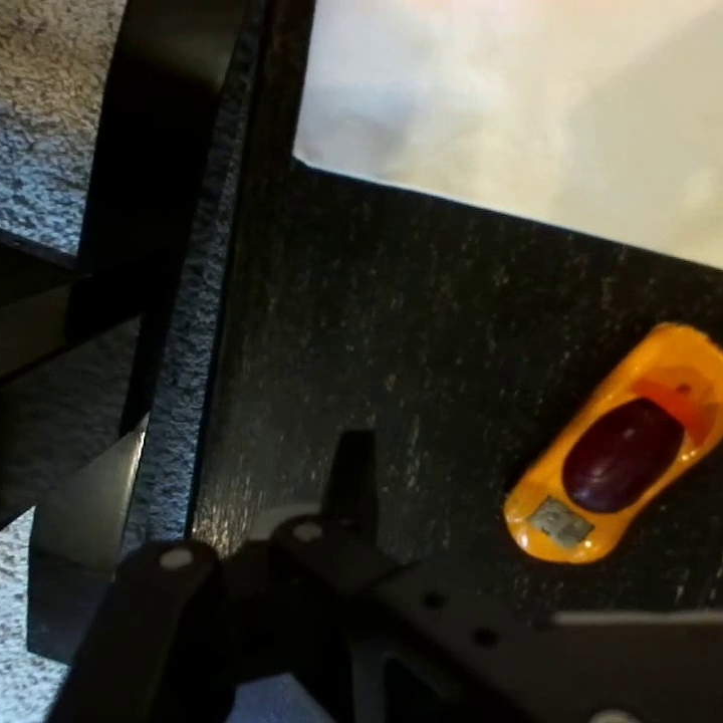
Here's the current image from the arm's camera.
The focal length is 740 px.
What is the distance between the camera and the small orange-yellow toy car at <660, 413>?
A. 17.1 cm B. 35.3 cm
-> A.
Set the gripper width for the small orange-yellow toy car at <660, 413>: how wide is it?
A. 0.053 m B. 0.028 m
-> B.
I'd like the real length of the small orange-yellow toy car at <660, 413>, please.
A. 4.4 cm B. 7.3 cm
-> B.
